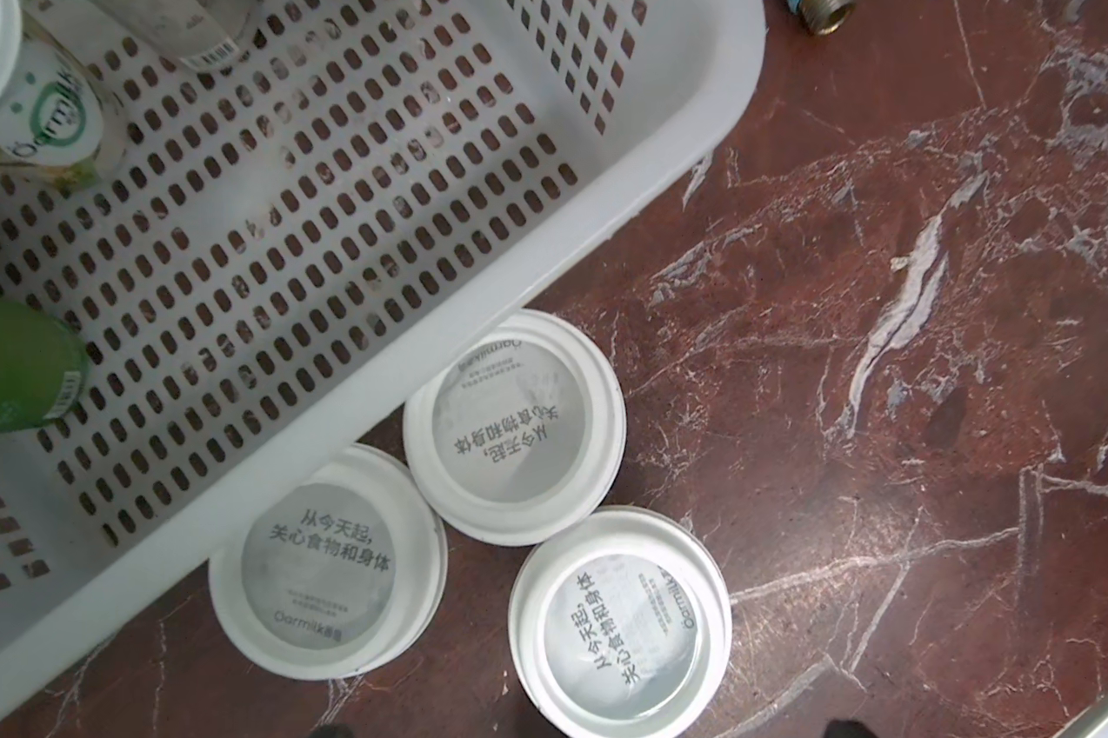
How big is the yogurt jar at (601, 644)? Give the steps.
Real size ≈ 7.0 cm
Edges: (526, 690), (720, 573)
Size in the image = sqrt((720 - 526)^2 + (690 - 573)^2) = 227 px
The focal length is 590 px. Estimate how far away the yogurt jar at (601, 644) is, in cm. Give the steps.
Distance = focal length * real size / size in the image = 590 * 7.0 / 227 = 18.2 cm
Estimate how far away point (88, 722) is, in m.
0.255
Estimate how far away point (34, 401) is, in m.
0.226
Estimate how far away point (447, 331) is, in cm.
15.7
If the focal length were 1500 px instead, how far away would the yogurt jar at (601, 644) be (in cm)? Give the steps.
Distance = focal length * real size / size in the image = 1500 * 7.0 / 227 = 46.3 cm
